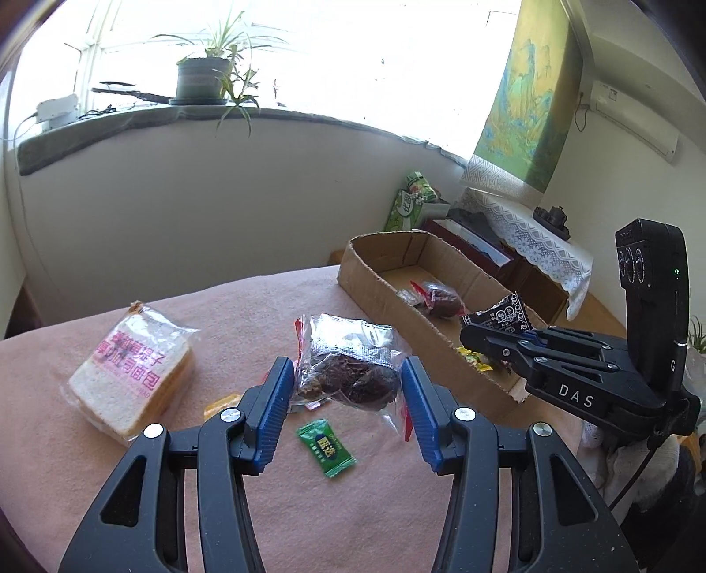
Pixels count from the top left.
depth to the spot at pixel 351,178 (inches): 30
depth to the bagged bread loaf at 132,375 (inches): 6
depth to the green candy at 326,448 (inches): 7
